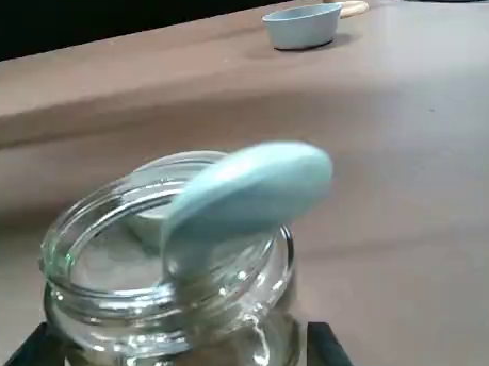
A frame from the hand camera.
How far is the spoon located at [243, 192] displaced sideways from the gripper fingers?
right 1.8 centimetres

How far away from the viewer does the spice bottle located at [169, 346] sit?
12.1 centimetres

how far is the spice bottle located at [169, 346] off the gripper centerline, left or right?
left 0.4 centimetres

